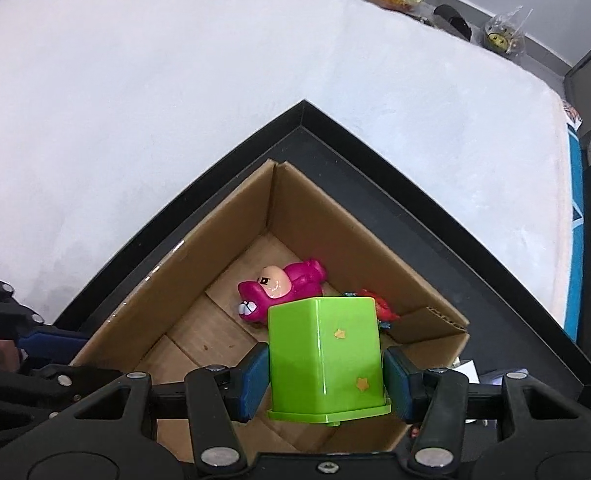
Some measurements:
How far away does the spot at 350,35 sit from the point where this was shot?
0.401 metres
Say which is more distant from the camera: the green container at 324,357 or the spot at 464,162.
the spot at 464,162
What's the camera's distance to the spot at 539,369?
0.284 metres
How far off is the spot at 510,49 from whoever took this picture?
1.055 metres
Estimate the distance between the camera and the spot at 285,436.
0.243 metres
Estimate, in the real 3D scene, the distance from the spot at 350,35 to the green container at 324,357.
0.411 metres
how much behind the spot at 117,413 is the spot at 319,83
0.294 metres
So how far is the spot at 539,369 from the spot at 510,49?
1.277 metres
